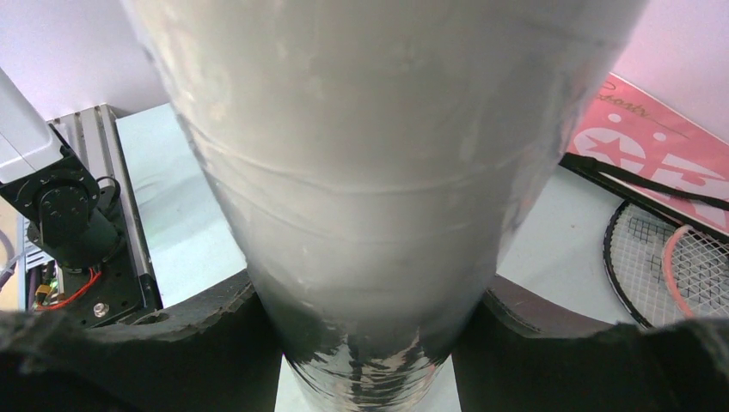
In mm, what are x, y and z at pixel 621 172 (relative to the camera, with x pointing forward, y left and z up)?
(463, -320, 42)

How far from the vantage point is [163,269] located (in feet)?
1.39

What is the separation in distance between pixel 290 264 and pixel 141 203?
501 millimetres

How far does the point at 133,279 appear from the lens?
405 mm

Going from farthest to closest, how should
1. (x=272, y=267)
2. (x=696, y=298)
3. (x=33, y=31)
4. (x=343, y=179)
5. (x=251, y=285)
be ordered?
(x=33, y=31), (x=696, y=298), (x=251, y=285), (x=272, y=267), (x=343, y=179)

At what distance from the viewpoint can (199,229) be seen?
0.46 metres

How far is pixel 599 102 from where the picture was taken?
56.6 cm

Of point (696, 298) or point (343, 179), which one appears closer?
point (343, 179)

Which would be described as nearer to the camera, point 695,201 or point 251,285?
point 251,285

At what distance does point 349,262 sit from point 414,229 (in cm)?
1.3

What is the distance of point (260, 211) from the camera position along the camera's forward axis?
6.2 cm

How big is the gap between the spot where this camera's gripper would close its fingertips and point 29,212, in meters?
0.35

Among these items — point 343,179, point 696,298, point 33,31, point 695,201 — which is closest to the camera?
point 343,179

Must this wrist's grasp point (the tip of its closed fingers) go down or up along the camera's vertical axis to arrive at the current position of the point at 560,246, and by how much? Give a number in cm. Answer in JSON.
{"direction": "down", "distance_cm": 2.9}

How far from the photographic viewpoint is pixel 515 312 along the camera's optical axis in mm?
80

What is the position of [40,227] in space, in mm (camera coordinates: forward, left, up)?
(339, 303, -19)

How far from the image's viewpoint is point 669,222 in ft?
1.43

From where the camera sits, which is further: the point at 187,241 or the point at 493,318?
the point at 187,241

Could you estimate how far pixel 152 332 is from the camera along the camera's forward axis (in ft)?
0.21

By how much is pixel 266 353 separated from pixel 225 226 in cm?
38.1

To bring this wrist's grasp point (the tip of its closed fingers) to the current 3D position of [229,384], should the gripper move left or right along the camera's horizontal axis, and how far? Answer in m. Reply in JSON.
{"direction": "left", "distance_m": 0.030}

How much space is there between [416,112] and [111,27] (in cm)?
68.8

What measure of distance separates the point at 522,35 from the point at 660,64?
67.4 centimetres

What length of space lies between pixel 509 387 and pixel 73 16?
27.62 inches

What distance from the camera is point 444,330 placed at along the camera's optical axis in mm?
92

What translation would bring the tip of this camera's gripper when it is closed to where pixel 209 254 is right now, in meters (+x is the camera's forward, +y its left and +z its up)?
(0.284, 0.185, -0.039)

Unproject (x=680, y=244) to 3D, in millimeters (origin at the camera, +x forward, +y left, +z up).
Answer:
(411, -352, -43)
